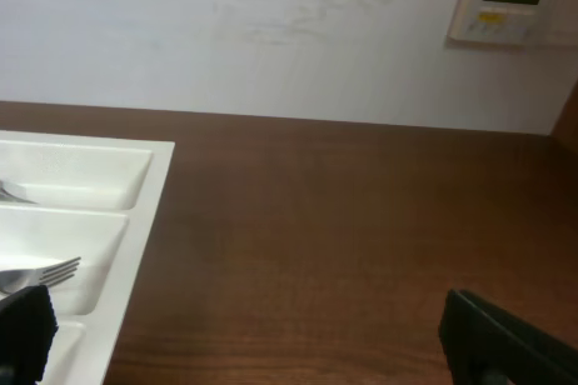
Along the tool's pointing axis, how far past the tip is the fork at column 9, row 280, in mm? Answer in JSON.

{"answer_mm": 167}

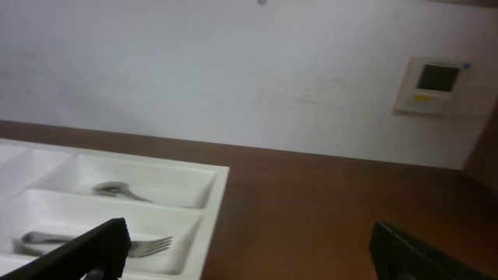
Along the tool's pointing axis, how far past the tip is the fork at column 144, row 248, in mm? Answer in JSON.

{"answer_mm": 163}

